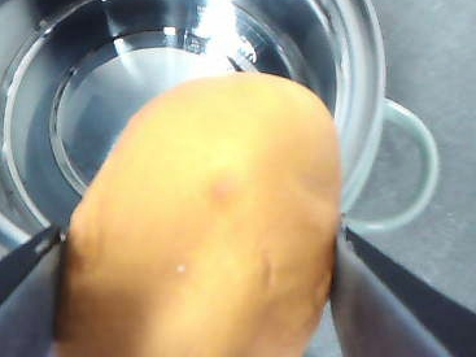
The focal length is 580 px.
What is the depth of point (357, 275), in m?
0.121
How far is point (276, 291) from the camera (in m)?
0.116
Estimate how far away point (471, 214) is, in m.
0.399
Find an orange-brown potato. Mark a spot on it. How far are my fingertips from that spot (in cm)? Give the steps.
Where the fingertips would meet: pixel (195, 239), depth ≈ 13.4 cm
Orange-brown potato: pixel (195, 283), depth ≈ 11.2 cm
Ahead = object depth − fingertip depth = 11.2 − 13.4 = -2.2 cm
Right of the fingertips ≈ 0.0 cm
Down from the fingertips ≈ 0.4 cm
Total distance = √(ahead² + right² + down²) = √((-2.2)² + 0.0² + 0.4²) = 2.2 cm
